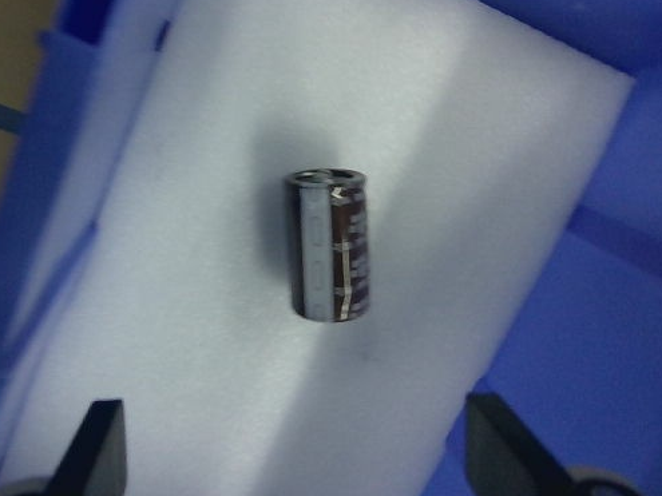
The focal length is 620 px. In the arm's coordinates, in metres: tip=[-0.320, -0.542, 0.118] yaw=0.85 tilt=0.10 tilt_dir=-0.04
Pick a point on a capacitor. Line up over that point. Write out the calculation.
Capacitor: pixel (326, 199)
Where the gripper would land: (258, 280)
Gap right in the picture ≈ 0.024 m
Gap up in the picture ≈ 0.041 m
Picture right, in the arm's axes = (cos(yaw), sin(yaw)) = (cos(0.85), sin(0.85)) = (0.660, 0.751)
Picture up, in the arm's axes = (-sin(yaw), cos(yaw)) = (-0.751, 0.660)
Move = gap right · picture right + gap up · picture up = 0.024 · (0.660, 0.751) + 0.041 · (-0.751, 0.660) = (-0.015, 0.045) m
Goal = tip + move = (-0.320, -0.542) + (-0.015, 0.045) = (-0.335, -0.497) m
Distance to move = √((-0.015)² + 0.045²) = 0.047 m
Already lined up (within 0.02 m)? 0.047 ≥ 0.02, so no
